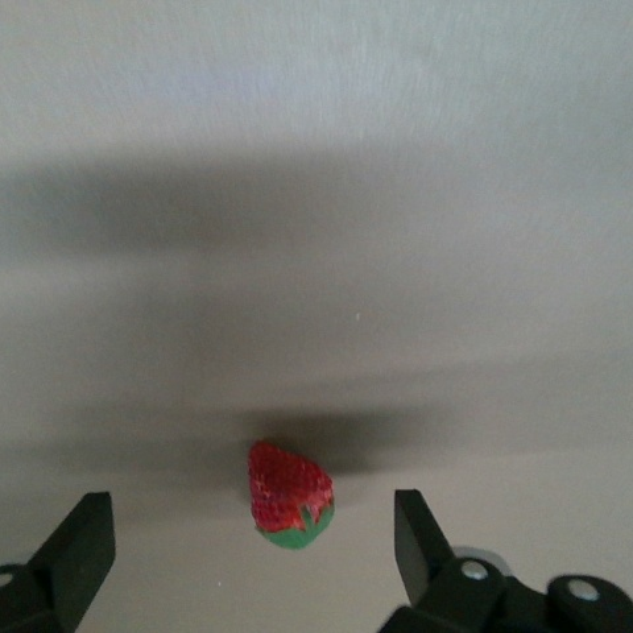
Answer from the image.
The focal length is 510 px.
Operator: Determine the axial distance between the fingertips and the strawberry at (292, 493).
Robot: 9 mm
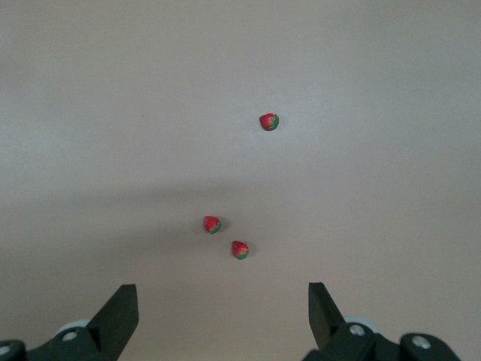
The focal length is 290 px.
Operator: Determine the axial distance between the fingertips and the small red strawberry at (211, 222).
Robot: 401 mm
